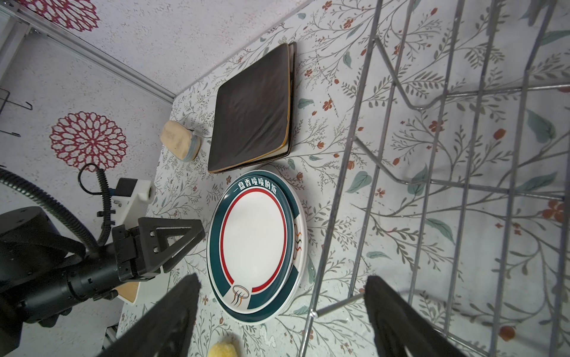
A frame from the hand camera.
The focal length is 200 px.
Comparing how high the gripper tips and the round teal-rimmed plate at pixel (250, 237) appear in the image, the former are lower.
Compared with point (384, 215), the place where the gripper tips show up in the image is lower.
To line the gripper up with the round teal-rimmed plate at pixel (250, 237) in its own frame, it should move 2 in left and 6 in down.
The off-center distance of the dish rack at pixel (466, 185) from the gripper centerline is 7 in right.
